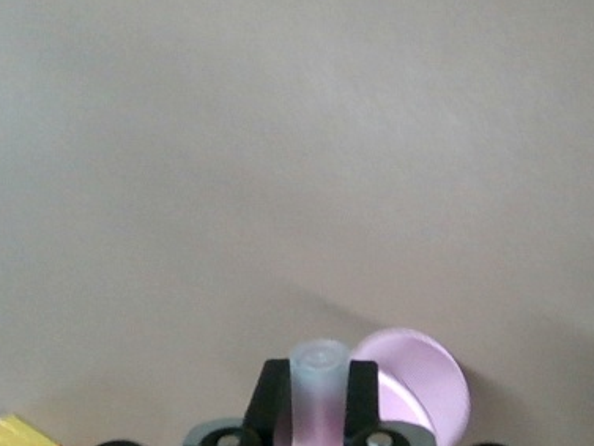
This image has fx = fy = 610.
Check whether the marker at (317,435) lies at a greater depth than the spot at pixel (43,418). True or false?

False.

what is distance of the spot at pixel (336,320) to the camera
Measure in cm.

42.0 cm.

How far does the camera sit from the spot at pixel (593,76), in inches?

13.3 in.

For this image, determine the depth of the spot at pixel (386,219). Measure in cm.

40.1 cm.

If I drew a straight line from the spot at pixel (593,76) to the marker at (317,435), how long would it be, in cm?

28.5 cm.

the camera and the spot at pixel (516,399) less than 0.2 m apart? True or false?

False.

